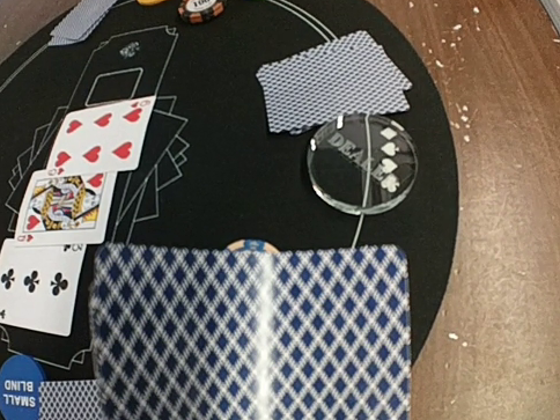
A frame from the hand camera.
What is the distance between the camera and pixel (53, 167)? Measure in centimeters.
25.7 cm
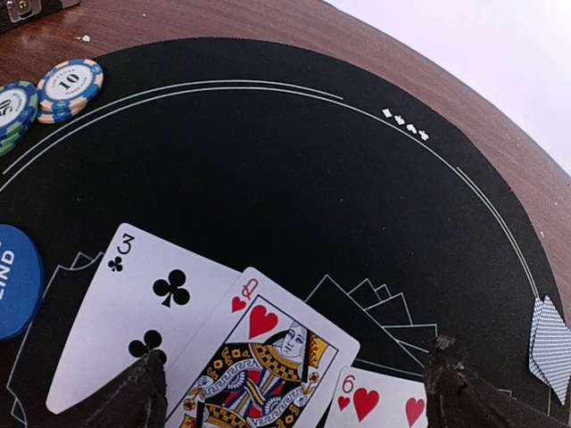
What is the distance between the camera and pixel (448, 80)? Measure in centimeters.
27.0 cm
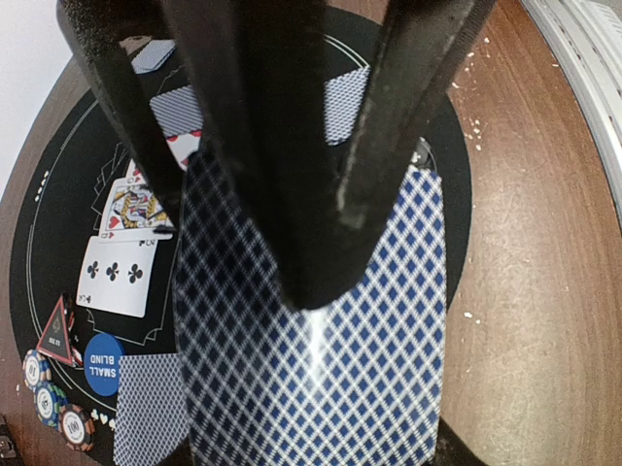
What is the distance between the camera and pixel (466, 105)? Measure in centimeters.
21.5 cm
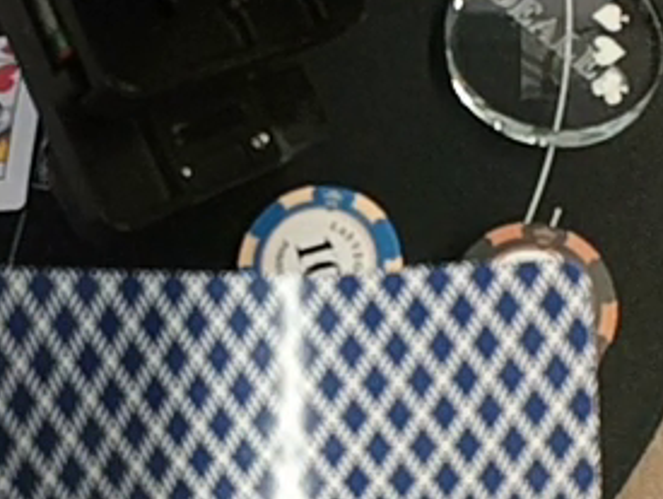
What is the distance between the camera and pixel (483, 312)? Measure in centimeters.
6.9 cm
